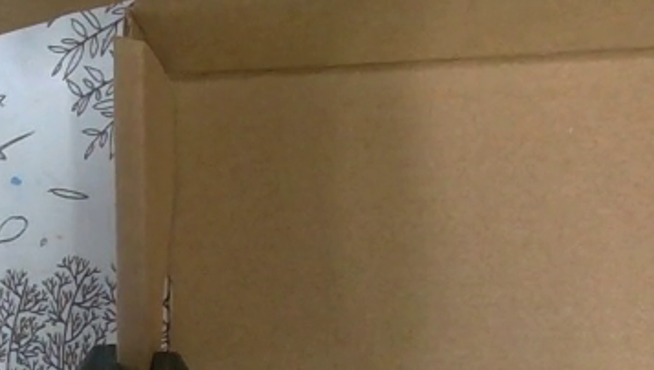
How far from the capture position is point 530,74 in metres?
0.157

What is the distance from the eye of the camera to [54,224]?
0.159 metres

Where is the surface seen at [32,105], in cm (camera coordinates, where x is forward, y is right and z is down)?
(16.3, -6.3, -1.8)

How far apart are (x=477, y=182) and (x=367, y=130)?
0.073 feet

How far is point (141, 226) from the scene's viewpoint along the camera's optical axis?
0.136 metres

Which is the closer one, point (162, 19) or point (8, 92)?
point (162, 19)

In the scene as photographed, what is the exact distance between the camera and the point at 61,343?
0.510 ft

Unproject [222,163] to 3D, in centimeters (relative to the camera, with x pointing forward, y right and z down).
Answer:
(15.6, -2.1, -0.4)

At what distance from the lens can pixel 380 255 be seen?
15.4 centimetres

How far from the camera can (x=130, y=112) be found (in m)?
0.138

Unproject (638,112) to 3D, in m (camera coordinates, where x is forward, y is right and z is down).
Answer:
(0.156, 0.054, -0.012)

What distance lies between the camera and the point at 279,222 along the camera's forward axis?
0.155 meters

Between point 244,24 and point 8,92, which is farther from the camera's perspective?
point 8,92

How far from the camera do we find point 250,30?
14.2 cm

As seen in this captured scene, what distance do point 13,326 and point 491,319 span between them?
0.095m

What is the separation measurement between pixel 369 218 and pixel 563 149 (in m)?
0.036

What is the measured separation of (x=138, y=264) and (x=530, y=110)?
0.252 feet

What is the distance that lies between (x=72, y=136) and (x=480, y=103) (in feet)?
0.265

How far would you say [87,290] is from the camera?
0.515ft

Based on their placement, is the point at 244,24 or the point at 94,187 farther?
the point at 94,187
